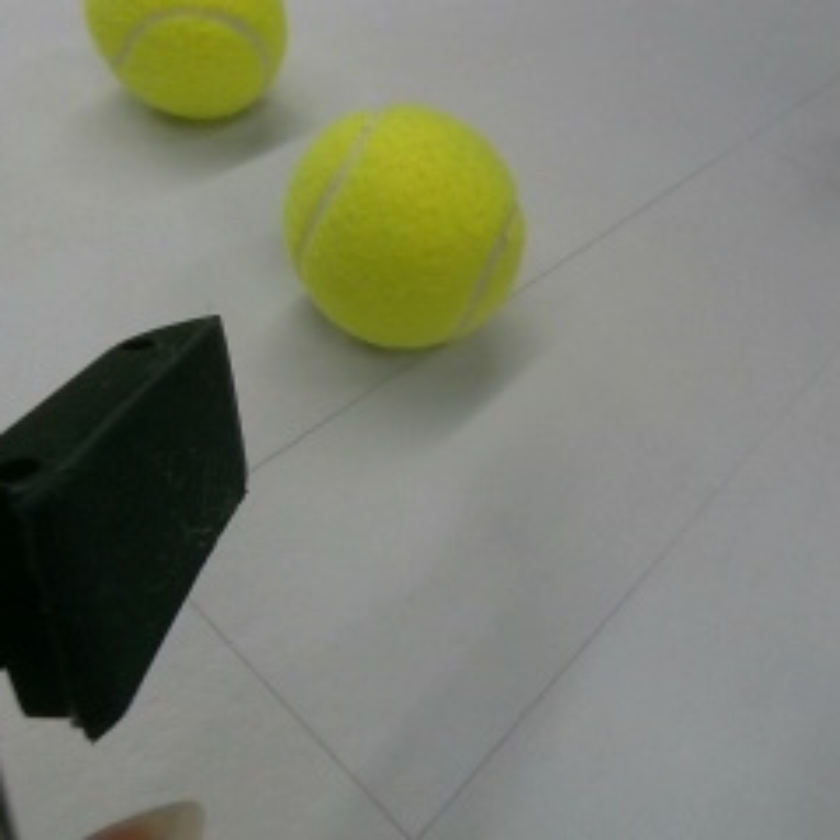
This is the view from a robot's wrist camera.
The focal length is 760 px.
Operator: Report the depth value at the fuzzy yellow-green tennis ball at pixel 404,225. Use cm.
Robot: It's roughly 18.6 cm from the lens.
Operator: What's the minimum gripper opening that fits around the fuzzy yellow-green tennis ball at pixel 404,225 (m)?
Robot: It's about 0.061 m across.
